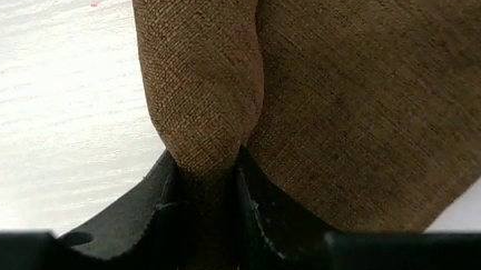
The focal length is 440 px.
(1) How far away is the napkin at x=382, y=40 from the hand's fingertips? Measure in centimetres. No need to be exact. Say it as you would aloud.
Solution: seven centimetres
